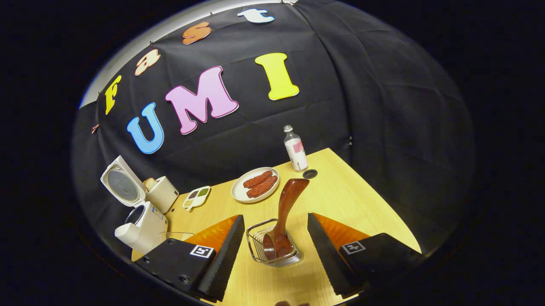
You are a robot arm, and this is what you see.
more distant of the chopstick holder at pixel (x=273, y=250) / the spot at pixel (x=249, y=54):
the spot at pixel (x=249, y=54)
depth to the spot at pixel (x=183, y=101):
53.3 cm
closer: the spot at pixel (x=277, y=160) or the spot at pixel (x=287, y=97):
the spot at pixel (x=287, y=97)
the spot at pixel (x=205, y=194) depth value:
55.7 cm
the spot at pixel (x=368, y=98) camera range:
48.6 cm
